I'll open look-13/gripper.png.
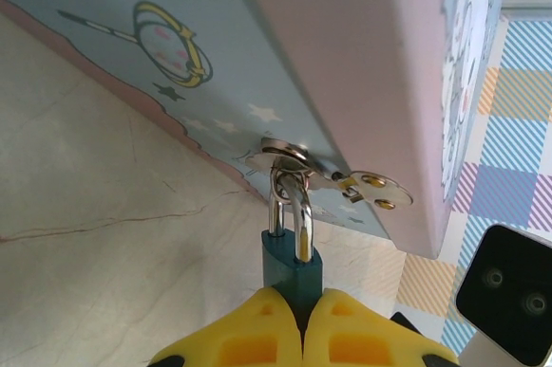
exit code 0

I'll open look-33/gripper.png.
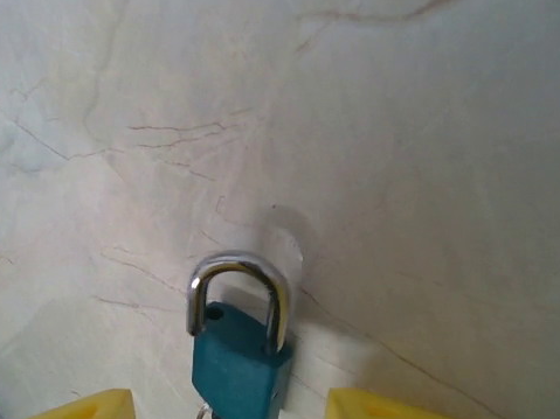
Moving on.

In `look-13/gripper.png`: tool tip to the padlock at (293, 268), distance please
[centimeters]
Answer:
1.7 cm
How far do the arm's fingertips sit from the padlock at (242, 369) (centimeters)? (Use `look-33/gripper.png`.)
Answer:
1.0 cm
